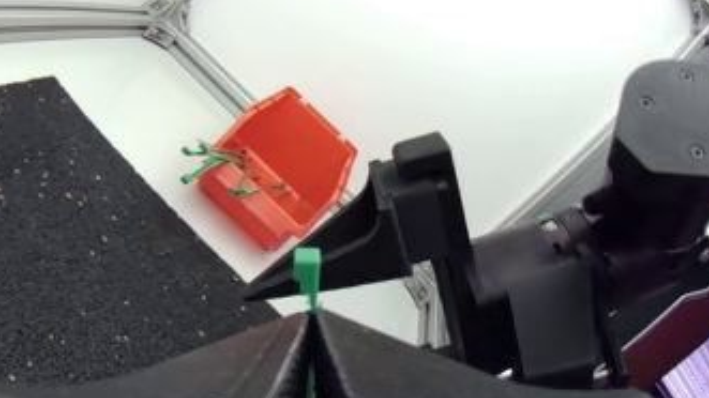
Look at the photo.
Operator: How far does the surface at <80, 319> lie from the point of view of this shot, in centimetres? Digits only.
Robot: 30.1
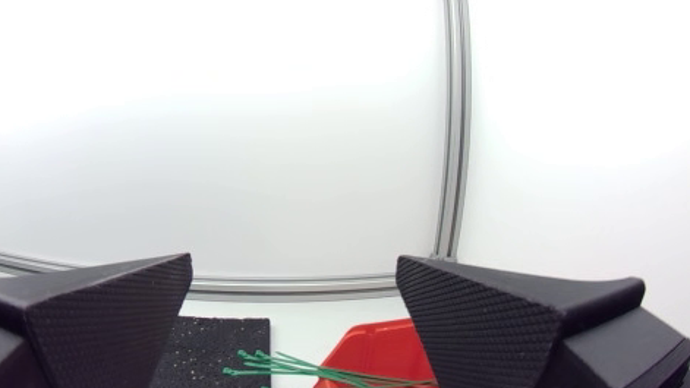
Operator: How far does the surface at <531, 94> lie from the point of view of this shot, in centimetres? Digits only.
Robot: 44.6
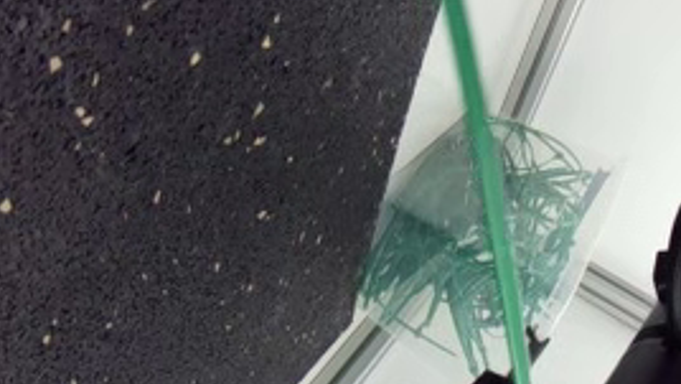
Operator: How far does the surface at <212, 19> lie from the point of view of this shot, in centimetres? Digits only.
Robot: 19.3
